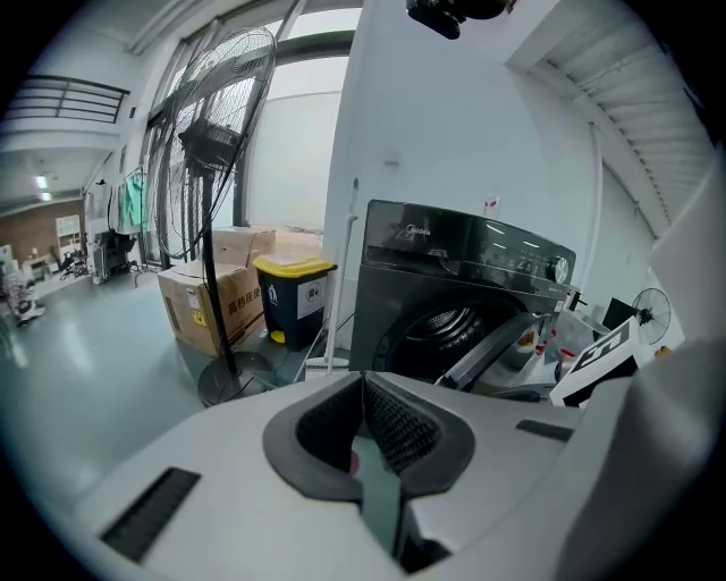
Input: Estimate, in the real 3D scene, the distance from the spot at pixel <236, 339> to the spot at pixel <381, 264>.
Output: The direct distance between the spot at pixel <236, 339> and the spot at pixel <381, 264> works out to 1192 millimetres.
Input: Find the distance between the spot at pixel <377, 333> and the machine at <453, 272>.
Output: Measured point to point, the spot at pixel <377, 333> and the machine at <453, 272> are 230 millimetres apart.
